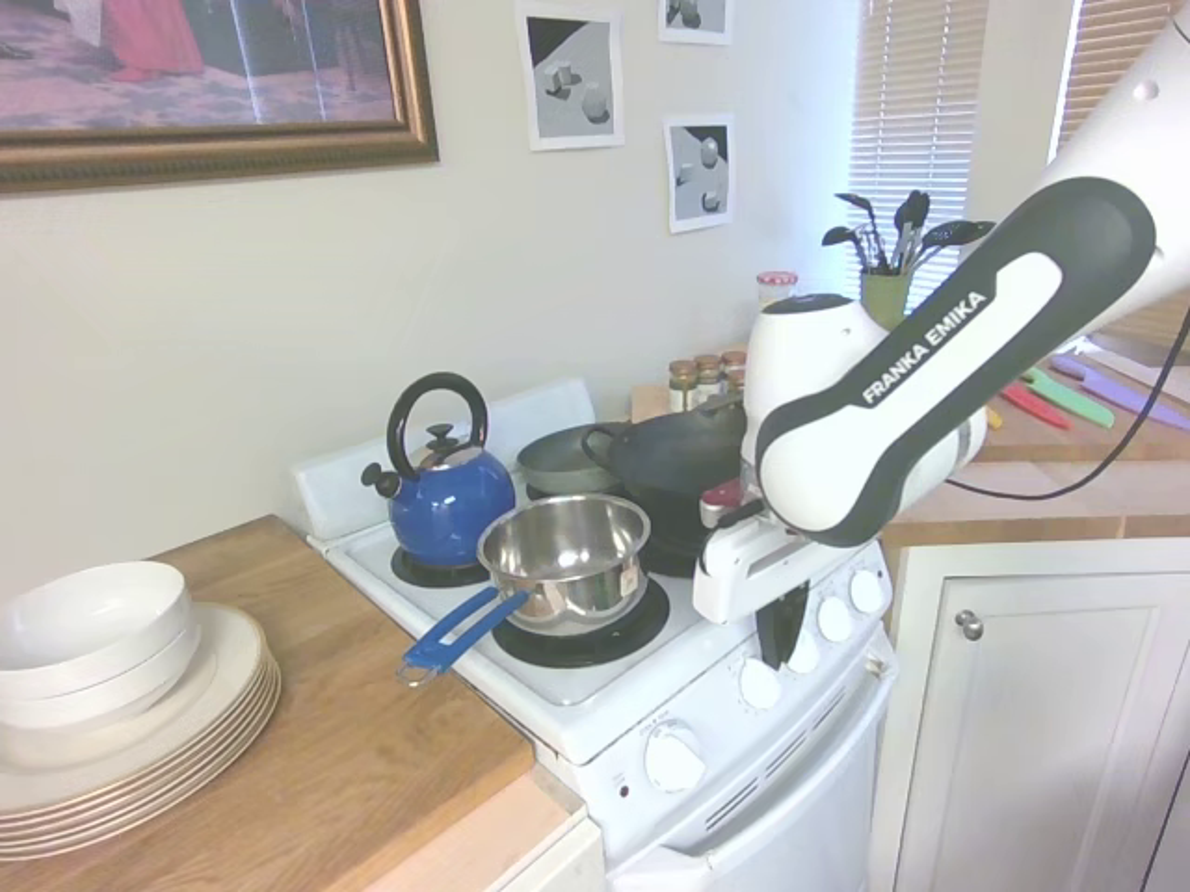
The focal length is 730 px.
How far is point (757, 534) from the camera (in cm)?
58.2
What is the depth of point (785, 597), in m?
0.647
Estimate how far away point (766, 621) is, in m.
0.665
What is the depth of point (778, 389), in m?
0.543
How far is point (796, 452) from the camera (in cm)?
44.2
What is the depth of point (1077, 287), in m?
0.333
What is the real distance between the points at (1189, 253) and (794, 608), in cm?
41.9
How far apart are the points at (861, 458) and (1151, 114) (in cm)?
20.4
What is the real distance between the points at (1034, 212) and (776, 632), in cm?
42.8
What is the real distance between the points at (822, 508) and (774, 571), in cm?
18.4
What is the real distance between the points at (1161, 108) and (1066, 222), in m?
0.059
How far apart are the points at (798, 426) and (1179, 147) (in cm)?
21.7
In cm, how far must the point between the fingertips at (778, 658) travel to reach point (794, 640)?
2.9
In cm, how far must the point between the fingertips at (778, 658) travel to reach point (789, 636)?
3.4
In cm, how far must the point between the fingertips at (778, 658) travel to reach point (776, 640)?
3.9
